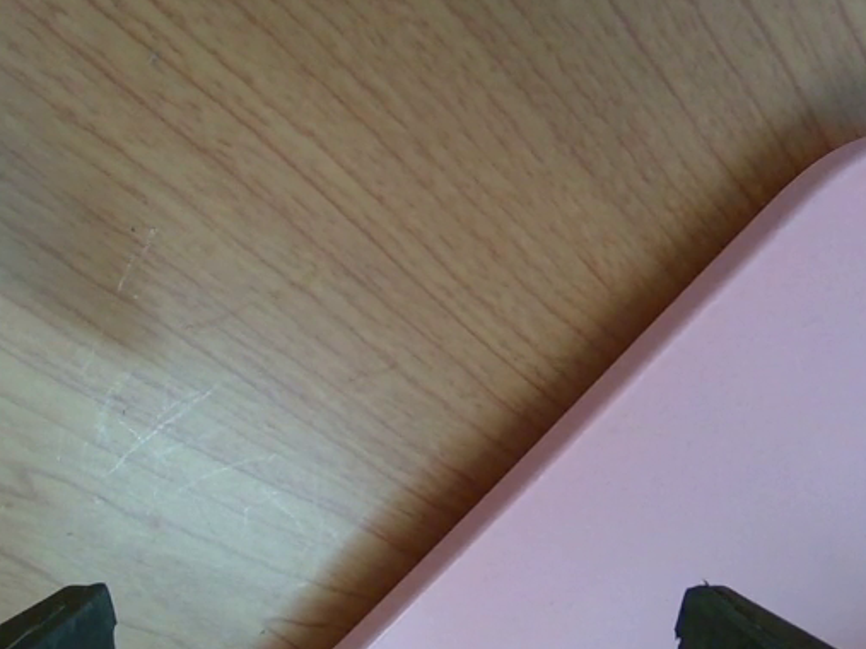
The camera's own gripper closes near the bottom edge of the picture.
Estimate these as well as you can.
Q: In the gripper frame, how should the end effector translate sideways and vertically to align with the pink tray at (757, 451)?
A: Right: 9.9 cm / down: 2.1 cm.
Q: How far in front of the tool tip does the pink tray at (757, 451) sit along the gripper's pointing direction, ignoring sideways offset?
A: ~8.6 cm.
